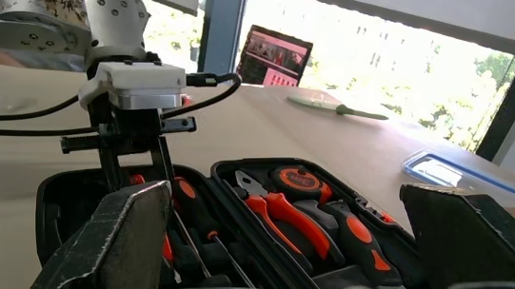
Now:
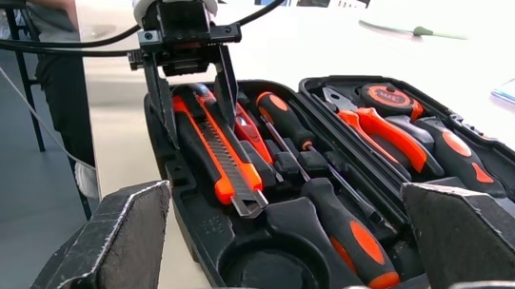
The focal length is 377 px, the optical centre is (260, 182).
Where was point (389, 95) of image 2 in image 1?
[300, 178]
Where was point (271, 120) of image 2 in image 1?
[179, 208]
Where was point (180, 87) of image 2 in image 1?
[82, 175]
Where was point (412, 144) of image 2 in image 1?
[317, 230]
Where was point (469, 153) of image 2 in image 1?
[370, 239]
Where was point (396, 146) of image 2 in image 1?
[302, 233]
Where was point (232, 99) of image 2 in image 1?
hidden
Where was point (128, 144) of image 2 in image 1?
[23, 233]
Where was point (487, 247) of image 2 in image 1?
on the gripper
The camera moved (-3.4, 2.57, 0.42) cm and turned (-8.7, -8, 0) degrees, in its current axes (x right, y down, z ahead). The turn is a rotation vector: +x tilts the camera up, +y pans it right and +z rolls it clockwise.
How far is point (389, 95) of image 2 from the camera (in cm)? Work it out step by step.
Match in image 1: (300, 178)
Lens distortion: small
With the camera's turn undone = (300, 178) rotated by (8.7, 8, 0) degrees = (355, 119)
Disparity in x = 355 - 389 = -34 px
Pixels from centre = 355 - 260 = 95 px
Depth = (focal length * move right - pixels from centre * move ahead) / disparity = (377 * (-3.4) - 95 * 0.42) / (-34) = (-1281.8 - 39.9) / (-34) = -1321.7 / (-34) = 38.9 cm
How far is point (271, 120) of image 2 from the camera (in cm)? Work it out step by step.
Match in image 1: (179, 208)
Lens distortion: small
With the camera's turn undone = (179, 208) rotated by (8.7, 8, 0) degrees = (233, 151)
Disparity in x = 233 - 271 = -38 px
Pixels from centre = 233 - 260 = -27 px
Depth = (focal length * move right - pixels from centre * move ahead) / disparity = (377 * (-3.4) - (-27) * 0.42) / (-38) = (-1281.8 - (-11.34)) / (-38) = -1270.46 / (-38) = 33.4 cm
